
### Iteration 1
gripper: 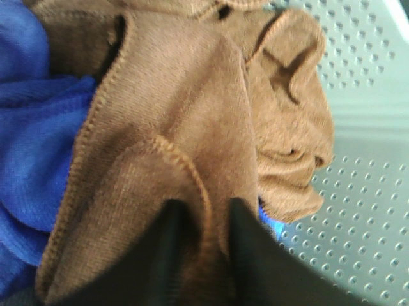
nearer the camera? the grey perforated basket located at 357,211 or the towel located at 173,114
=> The towel
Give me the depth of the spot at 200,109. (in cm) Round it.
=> 16 cm
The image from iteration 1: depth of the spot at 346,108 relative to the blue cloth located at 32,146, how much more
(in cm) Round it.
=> 14 cm

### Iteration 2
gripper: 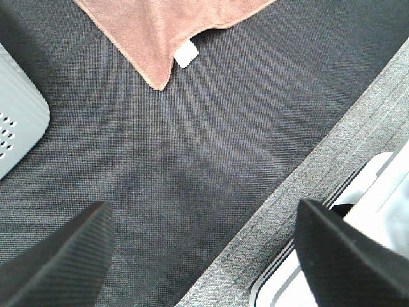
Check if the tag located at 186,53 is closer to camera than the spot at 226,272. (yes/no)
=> No
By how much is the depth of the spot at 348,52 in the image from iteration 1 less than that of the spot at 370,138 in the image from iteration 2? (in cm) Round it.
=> 14 cm
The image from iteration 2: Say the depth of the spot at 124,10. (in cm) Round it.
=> 41 cm
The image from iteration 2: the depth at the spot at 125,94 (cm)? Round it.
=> 37 cm
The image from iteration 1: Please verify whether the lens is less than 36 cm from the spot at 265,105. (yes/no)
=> Yes
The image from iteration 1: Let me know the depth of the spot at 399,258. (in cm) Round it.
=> 19 cm
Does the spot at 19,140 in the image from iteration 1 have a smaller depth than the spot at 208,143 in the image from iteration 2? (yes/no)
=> Yes
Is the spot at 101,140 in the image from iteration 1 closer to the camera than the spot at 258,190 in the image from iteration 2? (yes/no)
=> Yes
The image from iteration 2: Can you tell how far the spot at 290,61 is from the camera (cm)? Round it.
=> 38 cm
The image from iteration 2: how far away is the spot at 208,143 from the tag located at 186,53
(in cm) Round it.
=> 11 cm
